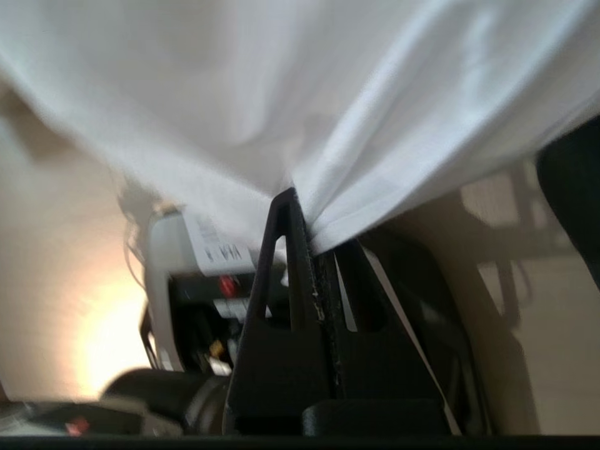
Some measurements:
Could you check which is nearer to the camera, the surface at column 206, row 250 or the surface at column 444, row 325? The surface at column 444, row 325.
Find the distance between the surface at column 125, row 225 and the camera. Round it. 103cm.
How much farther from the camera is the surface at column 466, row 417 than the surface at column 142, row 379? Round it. 9cm.
